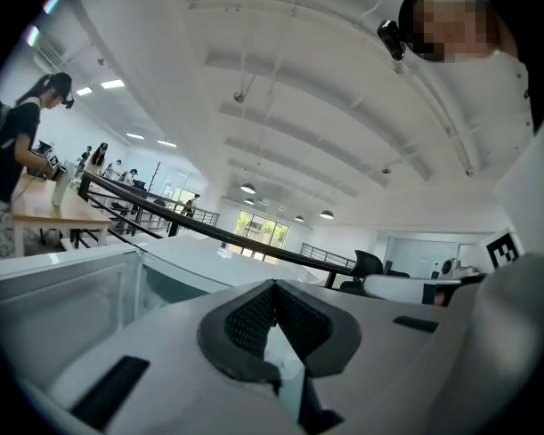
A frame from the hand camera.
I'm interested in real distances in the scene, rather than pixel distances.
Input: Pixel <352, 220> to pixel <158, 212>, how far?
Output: about 6.41 metres
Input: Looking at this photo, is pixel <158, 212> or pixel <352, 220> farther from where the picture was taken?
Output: pixel <352, 220>
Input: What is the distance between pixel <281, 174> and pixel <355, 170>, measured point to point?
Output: about 2.77 metres
